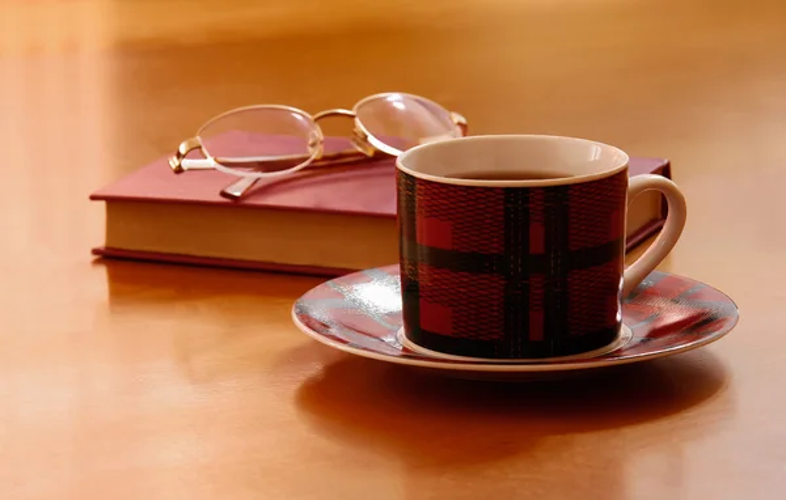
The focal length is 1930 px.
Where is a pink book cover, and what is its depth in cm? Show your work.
Location: (287, 195)
Edge pixels: (91, 199), (668, 176)
Apparent size = √((668 - 91)² + (199 - 176)²) = 577 px
Actual size ≈ 22.6 cm
Distance from the camera = focal length × actual size / apparent size = 1930 × 22.6 / 577 = 75.6 cm
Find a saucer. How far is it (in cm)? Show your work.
Location: (642, 320)
Edge pixels: (296, 323), (732, 327)
Apparent size = √((732 - 296)² + (327 - 323)²) = 436 px
Actual size ≈ 14.2 cm
Distance from the camera = focal length × actual size / apparent size = 1930 × 14.2 / 436 = 62.9 cm
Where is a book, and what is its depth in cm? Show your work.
Location: (283, 215)
Edge pixels: (106, 223), (664, 207)
Apparent size = √((664 - 106)² + (223 - 207)²) = 558 px
Actual size ≈ 21.4 cm
Distance from the camera = focal length × actual size / apparent size = 1930 × 21.4 / 558 = 74.0 cm
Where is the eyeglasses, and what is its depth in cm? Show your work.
Location: (305, 139)
Edge pixels: (169, 160), (463, 118)
Apparent size = √((463 - 169)² + (160 - 118)²) = 297 px
Actual size ≈ 12.4 cm
Distance from the camera = focal length × actual size / apparent size = 1930 × 12.4 / 297 = 80.6 cm
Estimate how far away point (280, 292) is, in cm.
70.9
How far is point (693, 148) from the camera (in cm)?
87.9
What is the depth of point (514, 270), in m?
0.59
